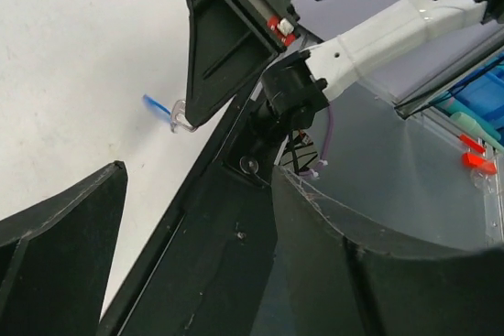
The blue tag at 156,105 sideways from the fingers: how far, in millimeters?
left by 76 millimeters
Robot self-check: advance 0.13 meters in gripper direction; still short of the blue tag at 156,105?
yes
